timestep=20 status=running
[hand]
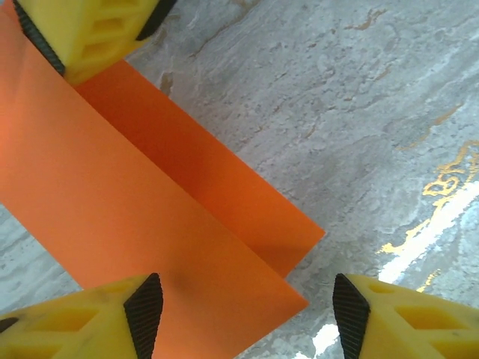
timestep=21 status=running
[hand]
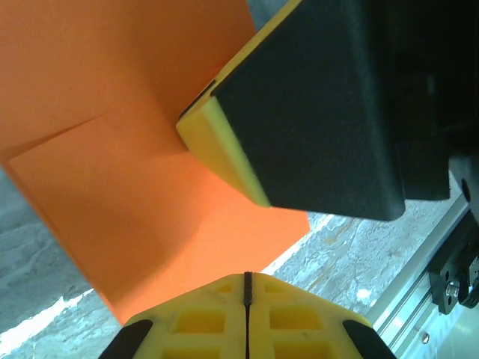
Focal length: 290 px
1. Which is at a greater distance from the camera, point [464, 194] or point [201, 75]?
Point [201, 75].
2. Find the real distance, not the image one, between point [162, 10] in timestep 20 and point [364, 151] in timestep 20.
9cm.
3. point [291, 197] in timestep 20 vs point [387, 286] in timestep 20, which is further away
Point [291, 197] in timestep 20.
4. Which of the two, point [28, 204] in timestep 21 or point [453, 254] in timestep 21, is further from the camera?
Point [453, 254] in timestep 21.
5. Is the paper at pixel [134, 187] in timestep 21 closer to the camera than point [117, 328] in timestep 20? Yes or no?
No.
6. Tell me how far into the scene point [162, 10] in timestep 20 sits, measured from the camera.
8cm.
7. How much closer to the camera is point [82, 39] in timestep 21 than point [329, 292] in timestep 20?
3cm.
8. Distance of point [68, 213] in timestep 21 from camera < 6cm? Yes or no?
No.
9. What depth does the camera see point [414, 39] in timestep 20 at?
11cm.
